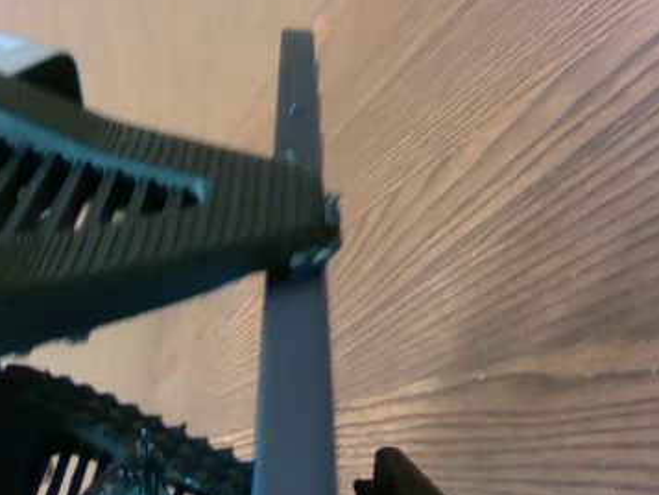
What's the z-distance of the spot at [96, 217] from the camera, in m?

The spot at [96, 217] sits about 0.074m away.

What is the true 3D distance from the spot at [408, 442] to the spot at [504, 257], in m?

Estimated: 0.105m.

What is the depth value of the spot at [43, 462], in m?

0.129m.

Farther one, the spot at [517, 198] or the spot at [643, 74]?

The farther one is the spot at [517, 198].

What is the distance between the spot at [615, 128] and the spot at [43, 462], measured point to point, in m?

Around 0.225m, point to point.

